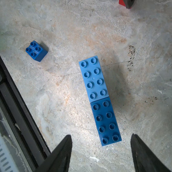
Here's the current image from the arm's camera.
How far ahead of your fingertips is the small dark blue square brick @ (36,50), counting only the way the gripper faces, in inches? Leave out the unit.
6.5
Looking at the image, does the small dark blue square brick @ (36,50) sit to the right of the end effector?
no
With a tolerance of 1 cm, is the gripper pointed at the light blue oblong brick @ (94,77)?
no
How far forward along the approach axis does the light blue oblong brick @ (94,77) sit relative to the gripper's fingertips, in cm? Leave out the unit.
7.6
